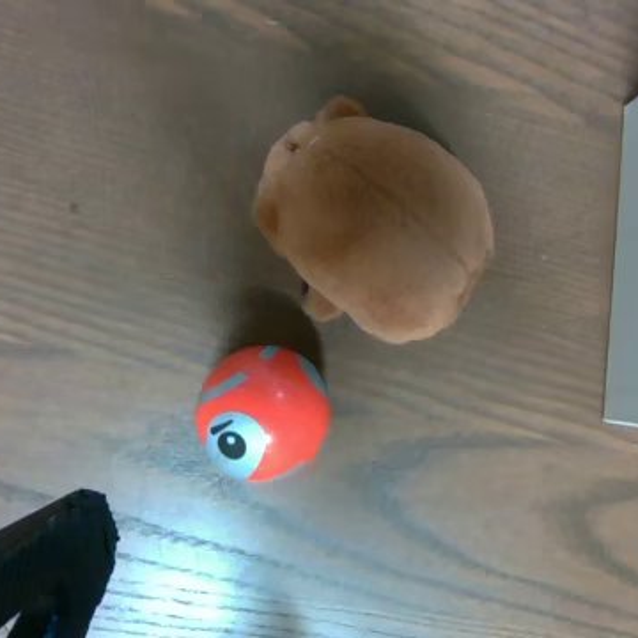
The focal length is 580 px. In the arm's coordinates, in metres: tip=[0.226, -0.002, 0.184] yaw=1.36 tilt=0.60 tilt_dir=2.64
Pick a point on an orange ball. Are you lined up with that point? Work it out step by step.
Orange ball: pixel (263, 410)
Spot straight below the gripper: (305, 442)
Offset right in the image: about -0.017 m
Offset up in the image: about 0.014 m
Image right, in the arm's axes = (cos(yaw), sin(yaw)) = (cos(1.36), sin(1.36)) = (0.209, 0.978)
Image up, in the arm's axes = (-sin(yaw), cos(yaw)) = (-0.978, 0.209)
Move = offset right * image right + offset up * image up = -0.017 * (0.209, 0.978) + 0.014 * (-0.978, 0.209) = (-0.017, -0.014) m
New position = tip + move = (0.226, -0.002) + (-0.017, -0.014) = (0.209, -0.016) m
Distance to move = sqrt((-0.017)^2 + (-0.014)^2) = 0.022 m
Lined up (within 0.02 m)? 0.022 >= 0.02, so no
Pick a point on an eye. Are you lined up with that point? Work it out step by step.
Eye: pixel (236, 442)
Spot straight below the gripper: (305, 442)
Offset right in the image: about -0.028 m
Offset up in the image: about 0.000 m
Image right, in the arm's axes = (cos(yaw), sin(yaw)) = (cos(1.36), sin(1.36)) = (0.209, 0.978)
Image up, in the arm's axes = (-sin(yaw), cos(yaw)) = (-0.978, 0.209)
Move = offset right * image right + offset up * image up = -0.028 * (0.209, 0.978) + 0.000 * (-0.978, 0.209) = (-0.006, -0.027) m
New position = tip + move = (0.226, -0.002) + (-0.006, -0.027) = (0.220, -0.029) m
Distance to move = sqrt((-0.006)^2 + (-0.027)^2) = 0.028 m
Lined up (within 0.02 m)? 0.028 >= 0.02, so no
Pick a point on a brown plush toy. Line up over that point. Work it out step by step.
Brown plush toy: pixel (369, 206)
Spot straight below the gripper: (305, 442)
Offset right in the image: about 0.021 m
Offset up in the image: about 0.092 m
Image right, in the arm's axes = (cos(yaw), sin(yaw)) = (cos(1.36), sin(1.36)) = (0.209, 0.978)
Image up, in the arm's axes = (-sin(yaw), cos(yaw)) = (-0.978, 0.209)
Move = offset right * image right + offset up * image up = 0.021 * (0.209, 0.978) + 0.092 * (-0.978, 0.209) = (-0.086, 0.040) m
New position = tip + move = (0.226, -0.002) + (-0.086, 0.040) = (0.140, 0.038) m
Distance to move = sqrt((-0.086)^2 + 0.040^2) = 0.095 m
Lined up already (within 0.02 m)? 0.095 >= 0.02, so no
